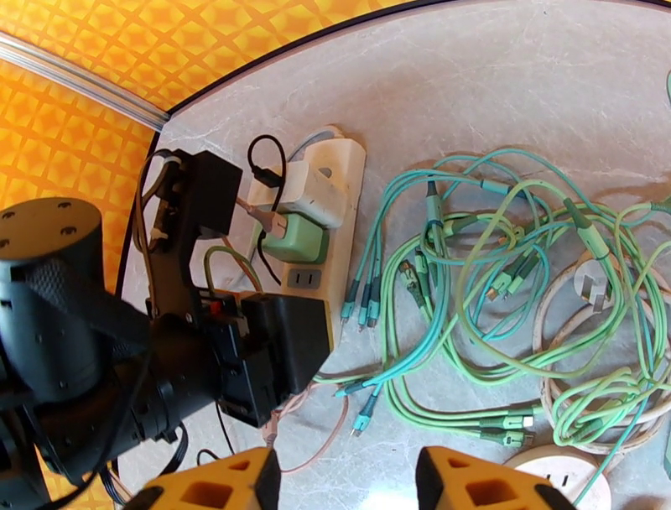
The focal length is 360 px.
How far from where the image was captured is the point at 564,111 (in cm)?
21.9

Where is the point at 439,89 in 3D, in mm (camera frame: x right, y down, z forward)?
(79, -162, 273)

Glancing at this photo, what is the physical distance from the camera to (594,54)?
20.8 centimetres

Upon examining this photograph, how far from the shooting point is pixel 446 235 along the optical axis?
25.0cm

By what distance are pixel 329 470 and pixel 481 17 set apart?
45.8cm

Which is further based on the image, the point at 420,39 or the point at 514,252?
the point at 420,39

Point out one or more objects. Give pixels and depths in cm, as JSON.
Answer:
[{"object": "green plug", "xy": [298, 239], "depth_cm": 26.7}]

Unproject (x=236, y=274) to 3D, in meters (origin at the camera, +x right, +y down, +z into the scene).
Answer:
(-0.115, 0.001, 0.350)

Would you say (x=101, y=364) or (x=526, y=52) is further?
(x=526, y=52)

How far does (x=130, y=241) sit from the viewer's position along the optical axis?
548mm

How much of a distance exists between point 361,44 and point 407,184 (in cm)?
19.7

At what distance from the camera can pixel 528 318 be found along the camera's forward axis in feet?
0.710

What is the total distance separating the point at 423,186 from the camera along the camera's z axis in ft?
0.870

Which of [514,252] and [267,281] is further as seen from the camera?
[267,281]

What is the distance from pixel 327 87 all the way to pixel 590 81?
264 millimetres

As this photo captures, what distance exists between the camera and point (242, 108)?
15.98 inches

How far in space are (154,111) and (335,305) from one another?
59.1 cm

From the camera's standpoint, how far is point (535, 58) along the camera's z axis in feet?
0.777
